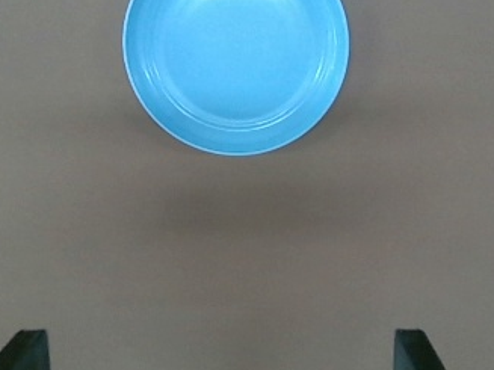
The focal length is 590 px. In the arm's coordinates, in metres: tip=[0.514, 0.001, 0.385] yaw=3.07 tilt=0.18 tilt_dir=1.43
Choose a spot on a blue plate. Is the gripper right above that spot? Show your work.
Blue plate: pixel (234, 43)
Spot straight below the gripper: (253, 76)
Offset right in the image ≈ -0.016 m
Offset up in the image ≈ 0.031 m
Image right, in the arm's axes = (cos(yaw), sin(yaw)) = (cos(3.07), sin(3.07)) = (-0.997, 0.072)
Image up, in the arm's axes = (-sin(yaw), cos(yaw)) = (-0.072, -0.997)
Move = offset right × image right + offset up × image up = -0.016 × (-0.997, 0.072) + 0.031 × (-0.072, -0.997) = (0.014, -0.032) m
Target = tip + move = (0.514, 0.001) + (0.014, -0.032) = (0.528, -0.031) m
Length of the move = √(0.014² + (-0.032)²) = 0.035 m
Lined up (within 0.02 m)? 0.035 ≥ 0.02, so no
